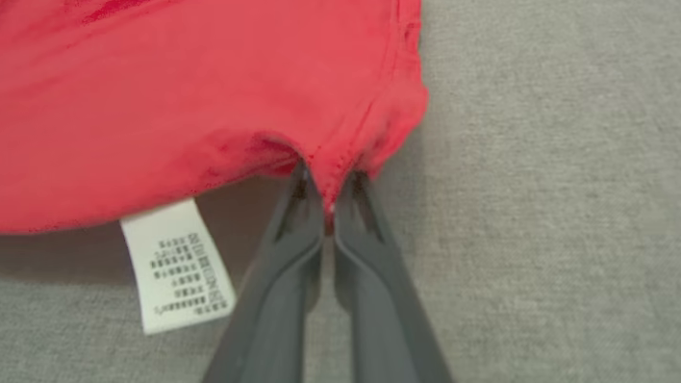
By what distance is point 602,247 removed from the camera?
141mm

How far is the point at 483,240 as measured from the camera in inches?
5.90

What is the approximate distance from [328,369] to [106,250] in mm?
99

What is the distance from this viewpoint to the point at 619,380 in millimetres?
120

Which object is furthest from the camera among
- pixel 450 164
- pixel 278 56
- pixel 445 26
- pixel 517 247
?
pixel 445 26

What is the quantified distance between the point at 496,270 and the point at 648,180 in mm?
61

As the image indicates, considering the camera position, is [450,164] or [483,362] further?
[450,164]

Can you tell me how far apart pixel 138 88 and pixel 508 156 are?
163 millimetres

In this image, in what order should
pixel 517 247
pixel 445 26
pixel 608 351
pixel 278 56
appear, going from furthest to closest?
1. pixel 445 26
2. pixel 278 56
3. pixel 517 247
4. pixel 608 351

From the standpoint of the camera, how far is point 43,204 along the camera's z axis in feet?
0.566

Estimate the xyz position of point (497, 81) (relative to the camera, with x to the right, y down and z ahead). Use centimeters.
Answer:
(6.7, -4.7, 19.6)

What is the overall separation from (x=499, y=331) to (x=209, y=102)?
137 mm

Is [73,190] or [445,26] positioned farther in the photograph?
[445,26]

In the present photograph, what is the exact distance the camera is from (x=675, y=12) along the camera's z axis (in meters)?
0.208

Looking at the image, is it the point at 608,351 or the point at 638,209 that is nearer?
the point at 608,351

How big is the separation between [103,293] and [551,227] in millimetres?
151

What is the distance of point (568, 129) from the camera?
6.77 inches

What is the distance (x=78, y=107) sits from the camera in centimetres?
21.5

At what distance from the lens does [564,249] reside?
14.3 cm

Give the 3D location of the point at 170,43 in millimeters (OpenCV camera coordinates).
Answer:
(-87, -75, 232)

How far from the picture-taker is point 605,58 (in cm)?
19.4

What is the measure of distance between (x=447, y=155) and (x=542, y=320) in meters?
0.067

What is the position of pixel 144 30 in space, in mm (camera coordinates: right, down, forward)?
(-106, -88, 246)
